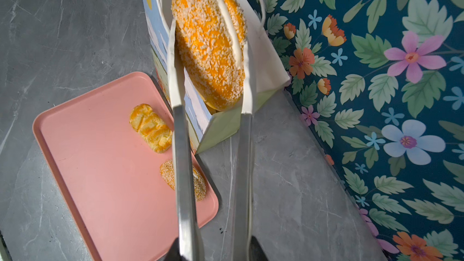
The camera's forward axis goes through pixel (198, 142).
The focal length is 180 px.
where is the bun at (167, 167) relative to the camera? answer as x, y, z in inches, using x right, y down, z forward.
(-3.9, 2.1, 15.8)
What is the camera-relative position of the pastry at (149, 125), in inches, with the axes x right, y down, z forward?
(-5.5, -1.3, 15.9)
